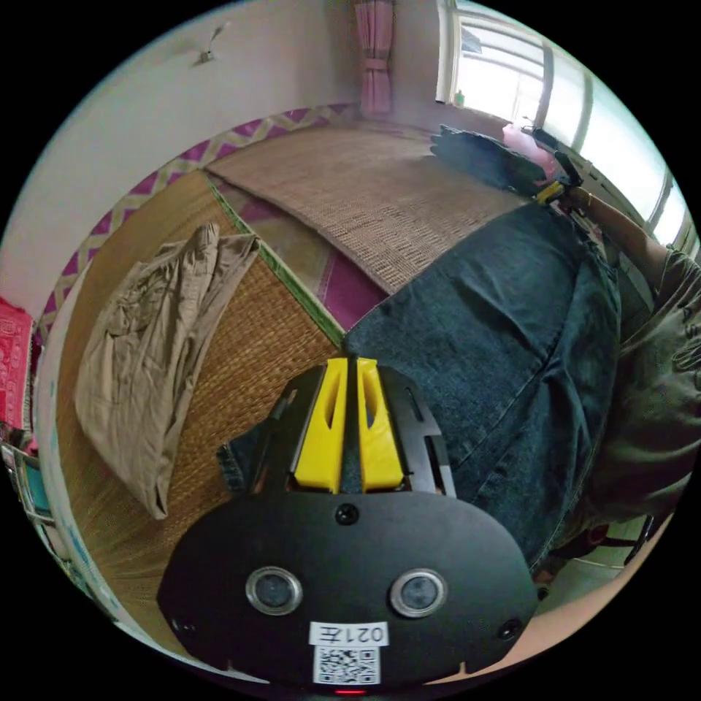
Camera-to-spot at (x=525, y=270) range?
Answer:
26.4 centimeters
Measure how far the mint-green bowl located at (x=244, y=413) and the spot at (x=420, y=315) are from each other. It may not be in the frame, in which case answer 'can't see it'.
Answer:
can't see it
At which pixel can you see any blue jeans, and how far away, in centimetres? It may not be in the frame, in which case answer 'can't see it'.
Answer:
(x=497, y=328), 22.1 centimeters
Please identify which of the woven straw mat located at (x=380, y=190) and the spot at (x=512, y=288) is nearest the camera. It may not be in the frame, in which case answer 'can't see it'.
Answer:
The spot at (x=512, y=288)
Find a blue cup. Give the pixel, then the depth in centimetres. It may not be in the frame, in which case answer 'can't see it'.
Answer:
can't see it
